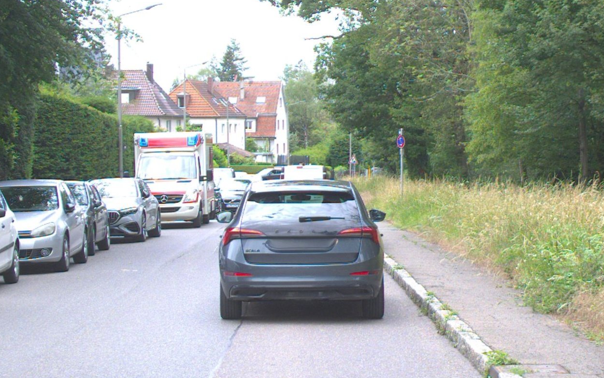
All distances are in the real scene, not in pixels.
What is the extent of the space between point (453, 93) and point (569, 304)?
47758mm

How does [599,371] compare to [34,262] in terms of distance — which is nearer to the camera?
[599,371]

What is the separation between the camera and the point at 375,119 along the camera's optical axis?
257 ft

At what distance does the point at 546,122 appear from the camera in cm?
4733

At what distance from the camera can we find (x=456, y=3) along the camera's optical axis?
55967 mm

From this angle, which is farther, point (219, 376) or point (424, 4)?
point (424, 4)

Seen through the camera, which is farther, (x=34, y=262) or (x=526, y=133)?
(x=526, y=133)

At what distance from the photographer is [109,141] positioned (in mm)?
63370

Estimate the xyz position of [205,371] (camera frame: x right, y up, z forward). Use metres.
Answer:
(-0.75, -1.41, 12.85)

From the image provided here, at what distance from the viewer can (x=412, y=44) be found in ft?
188

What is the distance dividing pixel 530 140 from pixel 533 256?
28574mm

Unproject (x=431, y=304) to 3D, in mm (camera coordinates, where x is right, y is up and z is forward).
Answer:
(1509, -1327, 19242)

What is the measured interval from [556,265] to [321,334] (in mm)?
3174

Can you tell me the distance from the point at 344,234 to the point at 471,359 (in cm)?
225

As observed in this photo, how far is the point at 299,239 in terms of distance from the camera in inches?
636

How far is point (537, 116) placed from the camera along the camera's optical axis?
147ft

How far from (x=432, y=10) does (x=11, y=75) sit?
34.7 metres

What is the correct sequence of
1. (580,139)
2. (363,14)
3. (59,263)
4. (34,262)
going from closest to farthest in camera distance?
(34,262), (59,263), (580,139), (363,14)

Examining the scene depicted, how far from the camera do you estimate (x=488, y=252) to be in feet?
87.6

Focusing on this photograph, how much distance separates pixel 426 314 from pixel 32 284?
740 cm

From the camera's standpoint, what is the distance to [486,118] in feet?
178

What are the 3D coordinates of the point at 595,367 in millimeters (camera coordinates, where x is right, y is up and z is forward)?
(2148, -1300, 12118)

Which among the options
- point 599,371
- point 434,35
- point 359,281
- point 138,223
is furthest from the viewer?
point 434,35
